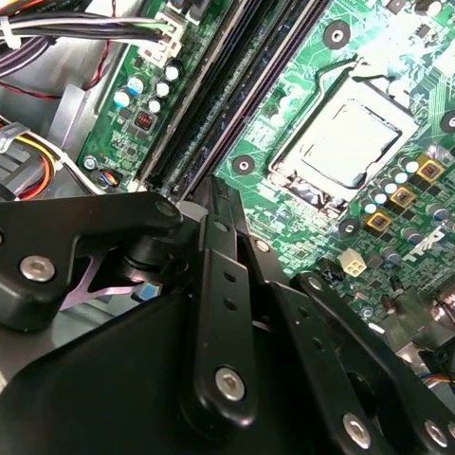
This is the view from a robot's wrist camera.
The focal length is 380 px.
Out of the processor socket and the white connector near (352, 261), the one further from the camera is the white connector.
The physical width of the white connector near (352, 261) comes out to 1.4 cm.
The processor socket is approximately 6.5 cm in width.
